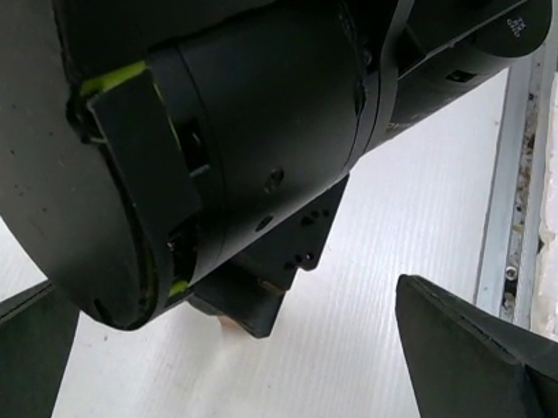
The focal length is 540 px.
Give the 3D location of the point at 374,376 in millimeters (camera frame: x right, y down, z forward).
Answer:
(57, 99, 318)

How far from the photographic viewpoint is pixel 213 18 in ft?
0.204

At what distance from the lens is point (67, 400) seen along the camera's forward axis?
1.041ft

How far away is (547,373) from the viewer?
79mm

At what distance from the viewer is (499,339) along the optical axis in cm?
9.5

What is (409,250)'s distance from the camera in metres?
0.355

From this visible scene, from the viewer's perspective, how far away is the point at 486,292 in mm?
340

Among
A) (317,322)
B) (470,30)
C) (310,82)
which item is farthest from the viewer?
(317,322)

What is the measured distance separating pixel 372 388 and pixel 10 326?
24.7cm

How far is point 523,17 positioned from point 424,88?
2.5 cm

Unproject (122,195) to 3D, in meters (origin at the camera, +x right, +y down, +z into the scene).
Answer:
(-0.018, -0.002, 0.060)

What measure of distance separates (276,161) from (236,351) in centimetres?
26.7

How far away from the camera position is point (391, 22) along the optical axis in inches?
3.38

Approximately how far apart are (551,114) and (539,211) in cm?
8.1

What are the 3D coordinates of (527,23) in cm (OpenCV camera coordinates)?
(5.1, -3.8, 11.3)

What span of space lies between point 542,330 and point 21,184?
0.322m

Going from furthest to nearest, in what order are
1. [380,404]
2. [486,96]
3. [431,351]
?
[486,96]
[380,404]
[431,351]

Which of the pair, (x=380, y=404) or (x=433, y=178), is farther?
(x=433, y=178)

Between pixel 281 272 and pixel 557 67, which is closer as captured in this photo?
pixel 281 272

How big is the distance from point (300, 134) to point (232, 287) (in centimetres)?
12.9

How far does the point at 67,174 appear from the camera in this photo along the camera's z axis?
0.212ft

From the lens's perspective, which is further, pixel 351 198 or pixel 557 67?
pixel 557 67

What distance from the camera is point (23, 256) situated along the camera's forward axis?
0.366 m
